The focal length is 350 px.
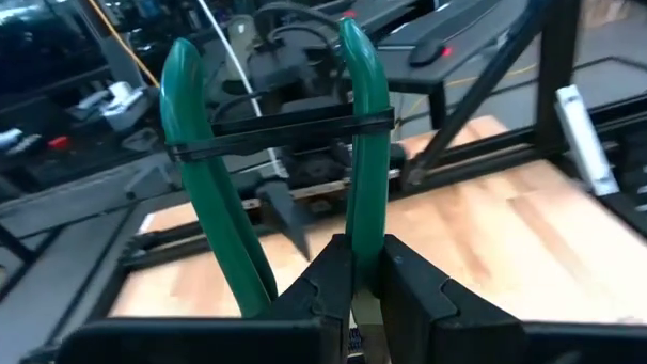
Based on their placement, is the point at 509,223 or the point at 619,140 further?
the point at 619,140

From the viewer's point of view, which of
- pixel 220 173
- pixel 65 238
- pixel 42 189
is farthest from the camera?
pixel 42 189

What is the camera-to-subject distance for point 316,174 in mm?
362

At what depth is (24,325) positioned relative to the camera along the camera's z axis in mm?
1918

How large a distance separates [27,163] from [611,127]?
7.323 feet

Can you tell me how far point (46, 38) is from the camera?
2.935 metres

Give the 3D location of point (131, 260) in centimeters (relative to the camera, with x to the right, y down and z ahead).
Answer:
(-33.4, 13.8, 60.0)

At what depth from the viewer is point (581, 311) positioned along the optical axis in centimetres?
33.9

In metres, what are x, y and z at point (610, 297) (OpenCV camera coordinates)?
(0.293, 0.118, 0.342)

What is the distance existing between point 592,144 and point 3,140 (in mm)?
2776

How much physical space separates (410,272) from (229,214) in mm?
53

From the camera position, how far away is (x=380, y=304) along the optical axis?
9.5 centimetres

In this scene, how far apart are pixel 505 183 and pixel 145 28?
10.965 feet

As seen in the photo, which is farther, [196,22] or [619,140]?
[196,22]

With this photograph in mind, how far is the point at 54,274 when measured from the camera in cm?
223.2

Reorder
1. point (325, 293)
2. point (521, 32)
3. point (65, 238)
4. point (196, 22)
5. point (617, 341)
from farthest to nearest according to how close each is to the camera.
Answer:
point (196, 22) > point (65, 238) > point (521, 32) > point (325, 293) > point (617, 341)

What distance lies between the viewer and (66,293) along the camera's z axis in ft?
6.703

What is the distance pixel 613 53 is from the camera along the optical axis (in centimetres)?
236.8

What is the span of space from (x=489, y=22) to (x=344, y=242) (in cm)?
99.3

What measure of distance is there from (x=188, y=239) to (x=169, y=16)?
2.994 metres

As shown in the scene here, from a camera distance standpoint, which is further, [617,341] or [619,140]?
[619,140]

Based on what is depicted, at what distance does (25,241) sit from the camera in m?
2.731

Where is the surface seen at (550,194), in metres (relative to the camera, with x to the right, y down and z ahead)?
(0.312, 0.018, 0.466)
